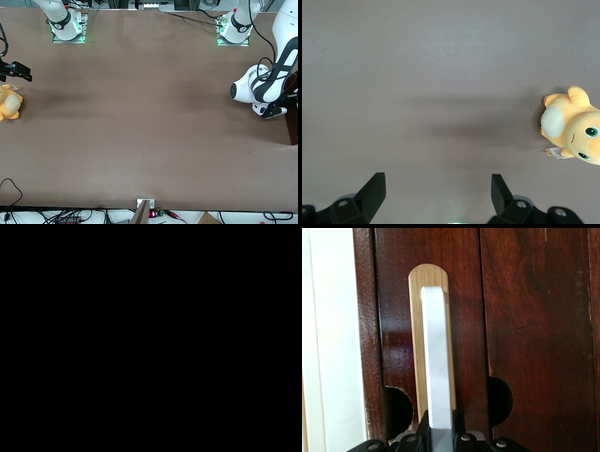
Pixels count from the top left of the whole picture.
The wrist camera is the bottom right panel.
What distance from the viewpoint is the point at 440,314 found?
13.2cm

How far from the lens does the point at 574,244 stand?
6.53 inches

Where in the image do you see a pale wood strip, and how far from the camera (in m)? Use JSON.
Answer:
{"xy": [418, 329], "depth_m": 0.152}

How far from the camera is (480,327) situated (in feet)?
0.523

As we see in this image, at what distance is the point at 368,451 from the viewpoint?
0.338ft

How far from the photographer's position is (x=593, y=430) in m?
0.174

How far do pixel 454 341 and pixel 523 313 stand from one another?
0.058 metres

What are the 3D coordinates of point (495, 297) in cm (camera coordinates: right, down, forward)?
(3.4, -3.2, 16.1)

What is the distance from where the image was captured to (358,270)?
15.1cm

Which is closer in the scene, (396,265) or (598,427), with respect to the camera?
(396,265)

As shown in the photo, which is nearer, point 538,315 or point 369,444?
point 369,444

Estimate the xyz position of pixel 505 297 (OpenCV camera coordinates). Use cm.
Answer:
(4.2, -3.2, 16.1)

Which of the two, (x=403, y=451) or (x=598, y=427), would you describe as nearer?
(x=403, y=451)

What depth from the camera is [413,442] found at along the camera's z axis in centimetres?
11.1

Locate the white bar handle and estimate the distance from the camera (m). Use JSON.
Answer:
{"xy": [436, 373], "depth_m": 0.132}

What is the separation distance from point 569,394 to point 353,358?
0.172 m

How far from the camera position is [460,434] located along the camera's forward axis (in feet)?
0.388

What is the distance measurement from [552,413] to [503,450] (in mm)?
90

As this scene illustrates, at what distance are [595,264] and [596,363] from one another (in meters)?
0.082
